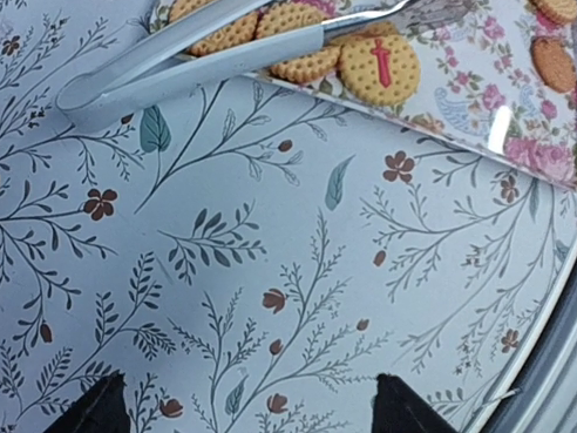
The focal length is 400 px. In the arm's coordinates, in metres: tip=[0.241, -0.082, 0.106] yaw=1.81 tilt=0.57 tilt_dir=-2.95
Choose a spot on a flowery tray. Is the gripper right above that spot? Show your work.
Flowery tray: pixel (482, 100)
Spot straight below the gripper: (245, 323)
Offset right in the image ~ 0.147 m
Offset up in the image ~ 0.125 m
Image right, in the arm's axes = (cos(yaw), sin(yaw)) = (cos(1.81), sin(1.81)) = (-0.237, 0.972)
Image up, in the arm's axes = (-sin(yaw), cos(yaw)) = (-0.972, -0.237)
Move = offset right * image right + offset up * image up = 0.147 * (-0.237, 0.972) + 0.125 * (-0.972, -0.237) = (-0.156, 0.113) m
Target = tip + move = (0.241, -0.082) + (-0.156, 0.113) = (0.085, 0.031) m
Distance to move = sqrt((-0.156)**2 + 0.113**2) = 0.193 m
Lined up (within 0.02 m)? 0.193 >= 0.02, so no
